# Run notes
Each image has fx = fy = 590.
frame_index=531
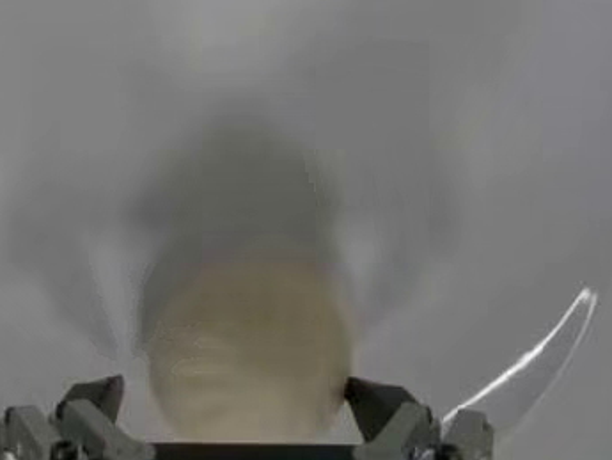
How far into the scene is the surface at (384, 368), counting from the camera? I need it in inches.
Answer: The depth is 10.4 inches.
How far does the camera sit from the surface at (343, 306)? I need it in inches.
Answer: Estimated at 10.2 inches.
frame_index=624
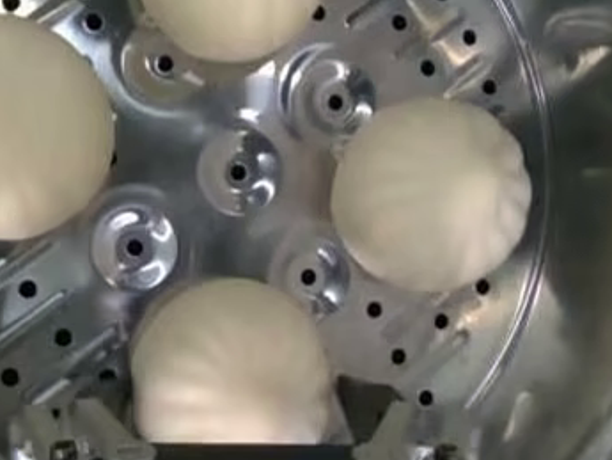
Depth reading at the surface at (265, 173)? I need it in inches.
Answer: Somewhere near 9.3 inches.
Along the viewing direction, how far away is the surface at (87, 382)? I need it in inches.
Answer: Looks like 8.4 inches.
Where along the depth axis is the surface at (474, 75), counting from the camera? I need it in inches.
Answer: The surface at (474, 75) sits about 10.1 inches away.
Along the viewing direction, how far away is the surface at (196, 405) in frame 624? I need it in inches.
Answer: 8.5 inches from the camera.
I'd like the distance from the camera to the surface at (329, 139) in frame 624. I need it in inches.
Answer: Depth: 9.6 inches.
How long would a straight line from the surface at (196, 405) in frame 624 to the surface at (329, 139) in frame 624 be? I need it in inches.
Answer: Approximately 4.6 inches.
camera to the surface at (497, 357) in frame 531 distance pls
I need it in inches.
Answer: 10.8 inches or so.
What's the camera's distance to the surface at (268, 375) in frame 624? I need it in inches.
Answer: Around 8.8 inches.
